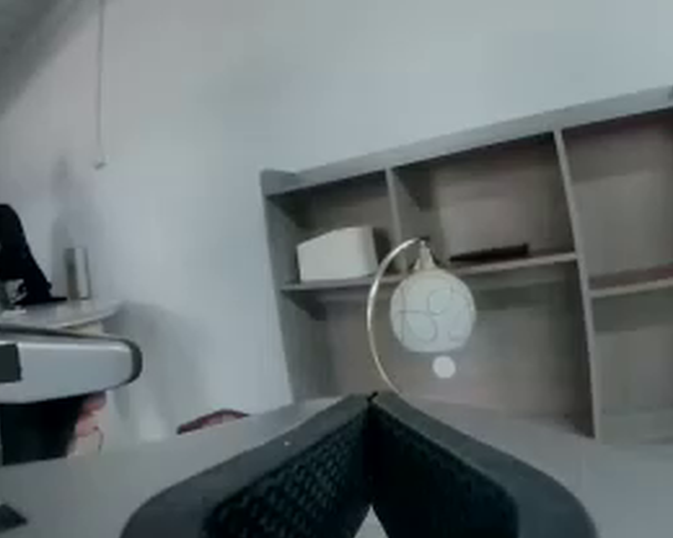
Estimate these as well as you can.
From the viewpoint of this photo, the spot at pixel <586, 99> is 25 inches away.
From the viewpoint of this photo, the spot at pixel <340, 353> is 39 inches away.
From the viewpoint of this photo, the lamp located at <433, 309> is 22 inches away.
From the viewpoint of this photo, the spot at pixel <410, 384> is 36 inches away.
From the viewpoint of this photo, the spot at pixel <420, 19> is 31 inches away.
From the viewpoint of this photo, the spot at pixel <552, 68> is 26 inches away.
